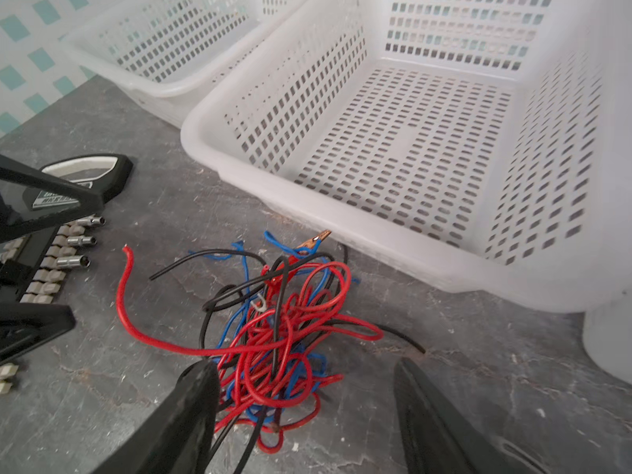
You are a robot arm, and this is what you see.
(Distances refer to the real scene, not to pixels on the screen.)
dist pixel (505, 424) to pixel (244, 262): 8.6 inches
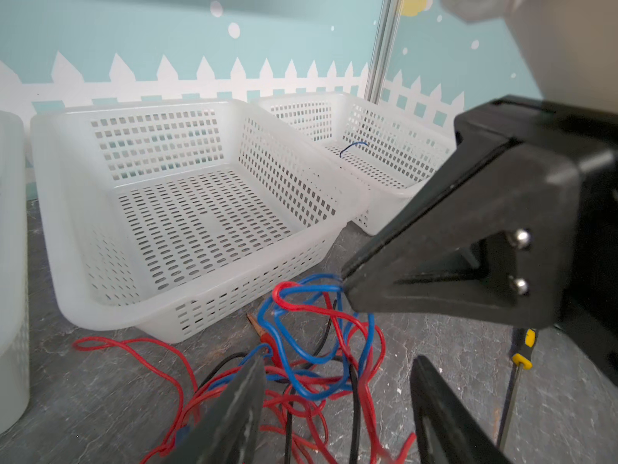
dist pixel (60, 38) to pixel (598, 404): 29.0 inches
